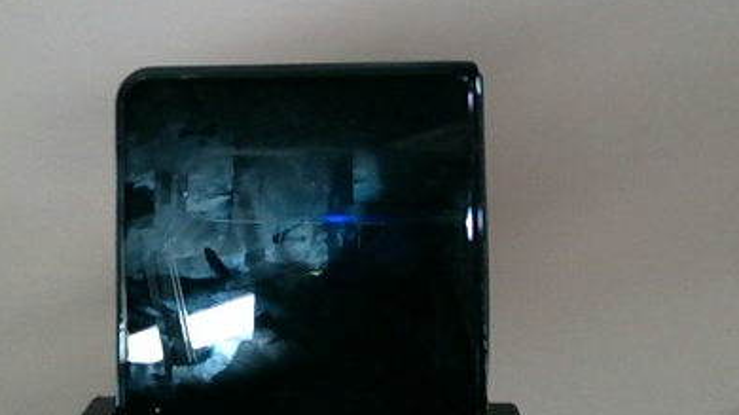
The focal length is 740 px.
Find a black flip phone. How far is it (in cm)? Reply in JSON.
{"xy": [304, 254], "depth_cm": 13.8}
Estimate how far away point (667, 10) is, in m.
0.320
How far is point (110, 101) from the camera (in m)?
0.308
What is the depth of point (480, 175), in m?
0.137
